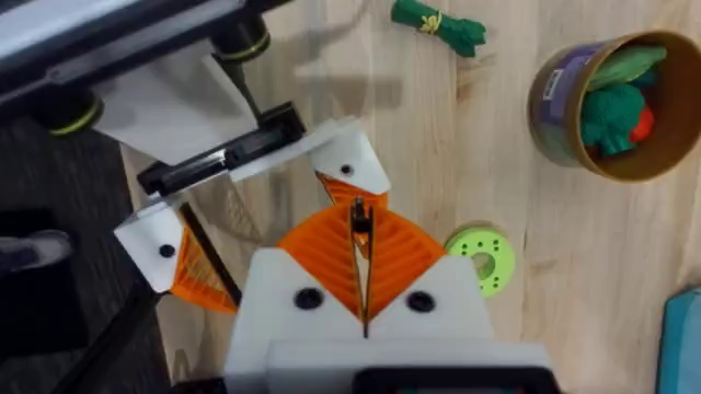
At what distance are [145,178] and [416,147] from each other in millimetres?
291

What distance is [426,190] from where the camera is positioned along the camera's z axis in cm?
46.5

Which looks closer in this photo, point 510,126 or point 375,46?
point 375,46

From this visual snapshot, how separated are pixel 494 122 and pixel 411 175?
0.112 m

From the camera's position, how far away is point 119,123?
0.171 m

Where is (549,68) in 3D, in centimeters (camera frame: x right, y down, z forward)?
(20.5, -13.0, 42.3)

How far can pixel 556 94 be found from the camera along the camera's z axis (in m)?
0.390

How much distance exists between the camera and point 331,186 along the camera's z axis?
0.274m

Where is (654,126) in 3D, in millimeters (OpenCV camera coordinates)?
(307, -67, 410)

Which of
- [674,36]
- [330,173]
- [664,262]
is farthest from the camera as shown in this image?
[664,262]

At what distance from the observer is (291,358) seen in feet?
0.339

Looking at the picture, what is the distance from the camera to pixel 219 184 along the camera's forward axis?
43.4cm

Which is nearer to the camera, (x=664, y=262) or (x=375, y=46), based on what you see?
(x=375, y=46)

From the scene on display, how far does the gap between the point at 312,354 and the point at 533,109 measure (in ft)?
1.372

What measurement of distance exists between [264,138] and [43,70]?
0.129m

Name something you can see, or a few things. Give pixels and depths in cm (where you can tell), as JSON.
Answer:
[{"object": "empty holder", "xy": [482, 284]}, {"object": "thin black strip", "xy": [360, 223], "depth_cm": 18.2}]

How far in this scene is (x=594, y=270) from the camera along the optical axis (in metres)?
0.521

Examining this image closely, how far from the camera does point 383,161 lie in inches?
17.72
